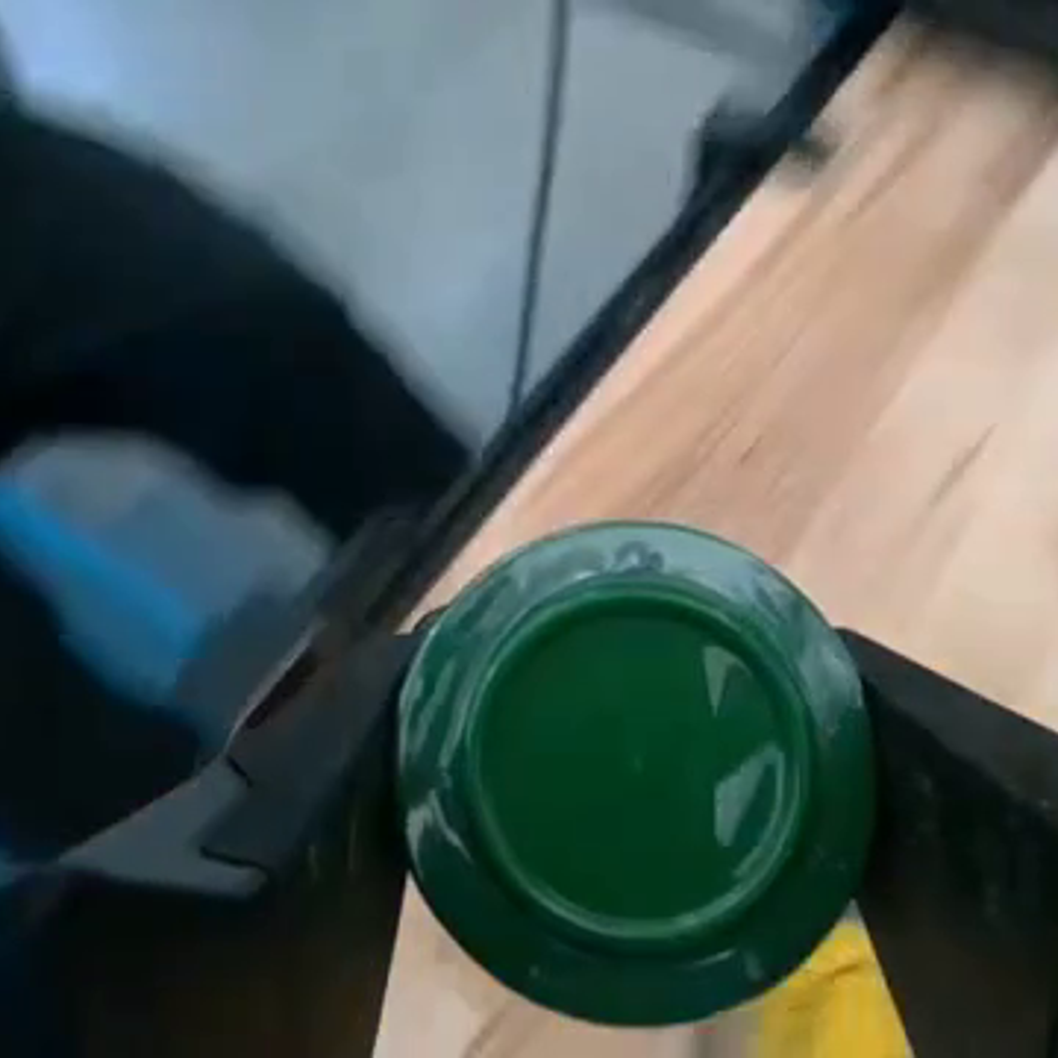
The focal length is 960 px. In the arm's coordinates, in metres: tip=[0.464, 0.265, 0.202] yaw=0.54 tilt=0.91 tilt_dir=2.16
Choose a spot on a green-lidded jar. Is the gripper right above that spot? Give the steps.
Green-lidded jar: at (636, 756)
Spot straight below the gripper: (617, 687)
Offset right in the picture ≈ 0.001 m
Offset up in the picture ≈ -0.016 m
Picture right, in the arm's axes = (cos(yaw), sin(yaw)) = (cos(0.54), sin(0.54)) = (0.858, 0.514)
Picture up, in the arm's axes = (-sin(yaw), cos(yaw)) = (-0.514, 0.858)
Move = offset right × picture right + offset up × picture up = 0.001 × (0.858, 0.514) + (-0.016) × (-0.514, 0.858) = (0.009, -0.013) m
New position = tip + move = (0.464, 0.265) + (0.009, -0.013) = (0.473, 0.252) m
Length of the move = √(0.009² + (-0.013)²) = 0.016 m
Lined up (within 0.02 m)? 0.016 < 0.02, so yes
